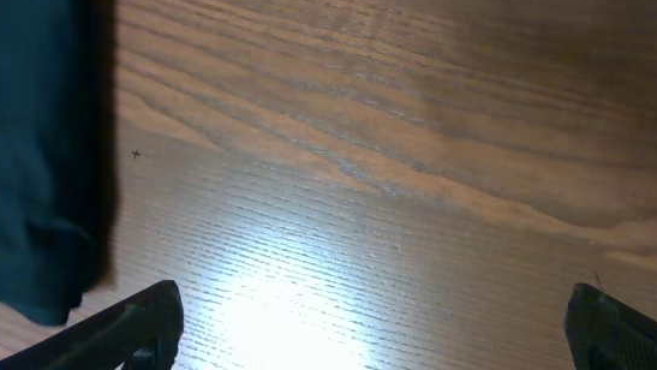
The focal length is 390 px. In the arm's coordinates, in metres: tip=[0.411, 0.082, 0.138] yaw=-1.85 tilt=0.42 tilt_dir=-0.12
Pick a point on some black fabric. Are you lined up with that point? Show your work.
Black fabric: pixel (46, 252)
Where the gripper would land: (390, 224)
Error right in the image: about -0.218 m
Error up in the image: about -0.020 m
Image right, in the arm's axes = (cos(yaw), sin(yaw)) = (cos(-1.85), sin(-1.85)) = (-0.276, -0.961)
Image up, in the arm's axes = (-sin(yaw), cos(yaw)) = (0.961, -0.276)
Move = error right * image right + error up * image up = -0.218 * (-0.276, -0.961) + (-0.020) * (0.961, -0.276) = (0.041, 0.215) m
New position = tip + move = (0.411, 0.082) + (0.041, 0.215) = (0.452, 0.297) m
Distance to move = sqrt(0.041^2 + 0.215^2) = 0.219 m
Lined up (within 0.02 m)? 0.219 >= 0.02, so no
